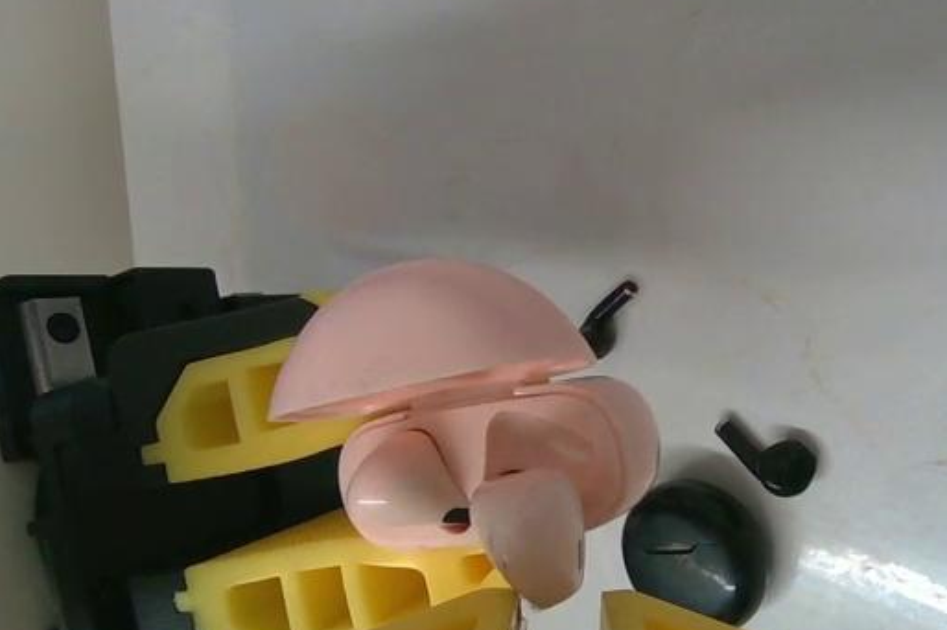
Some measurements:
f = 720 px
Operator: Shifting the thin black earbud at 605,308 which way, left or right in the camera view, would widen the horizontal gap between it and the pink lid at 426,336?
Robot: Right.
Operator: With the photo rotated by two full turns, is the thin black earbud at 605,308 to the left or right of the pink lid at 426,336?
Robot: Right.
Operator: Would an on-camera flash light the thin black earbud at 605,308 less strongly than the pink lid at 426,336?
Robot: Yes.
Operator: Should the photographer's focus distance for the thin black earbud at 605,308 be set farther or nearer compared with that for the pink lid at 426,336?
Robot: Farther.
